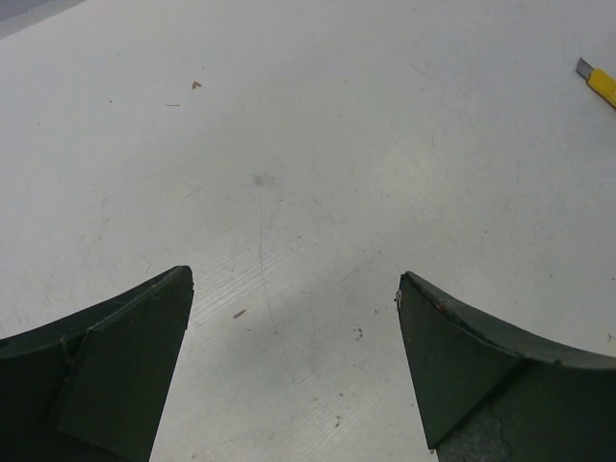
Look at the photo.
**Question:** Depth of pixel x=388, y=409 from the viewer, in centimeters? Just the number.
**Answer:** 34.4

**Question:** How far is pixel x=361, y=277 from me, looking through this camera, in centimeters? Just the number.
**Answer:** 36.4

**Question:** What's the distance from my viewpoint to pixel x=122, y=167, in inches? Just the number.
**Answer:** 14.1

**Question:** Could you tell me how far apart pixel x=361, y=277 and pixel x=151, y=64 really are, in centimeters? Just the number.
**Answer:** 30.0

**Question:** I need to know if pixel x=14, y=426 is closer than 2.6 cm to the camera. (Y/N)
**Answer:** N

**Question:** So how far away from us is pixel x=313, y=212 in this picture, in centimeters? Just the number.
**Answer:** 37.1

